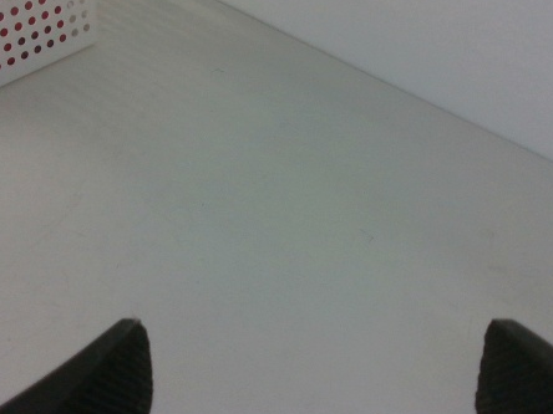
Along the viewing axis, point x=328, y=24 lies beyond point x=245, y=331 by 9 inches.
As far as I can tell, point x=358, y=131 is 23 inches from the camera.
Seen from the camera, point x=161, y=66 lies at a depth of 26 inches.
